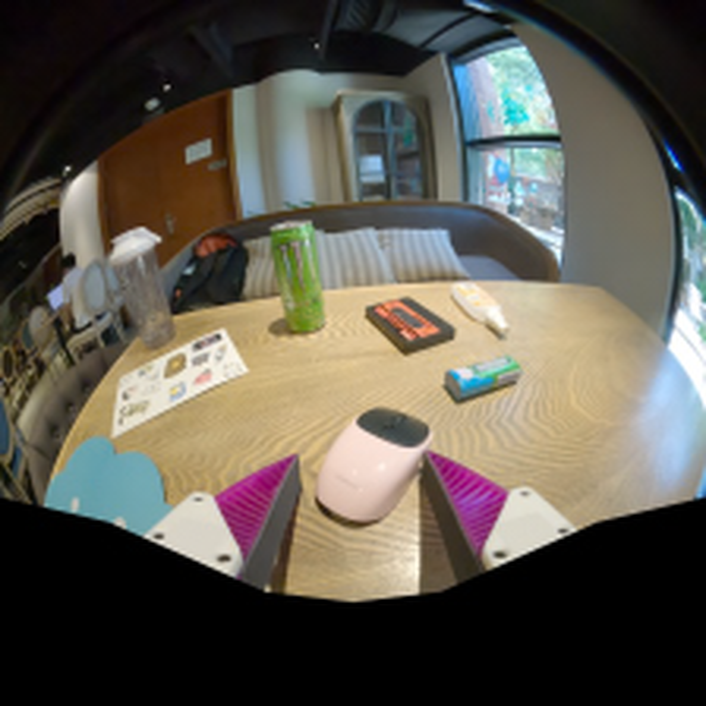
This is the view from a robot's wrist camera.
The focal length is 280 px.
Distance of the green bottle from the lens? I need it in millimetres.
329

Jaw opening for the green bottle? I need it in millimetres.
51

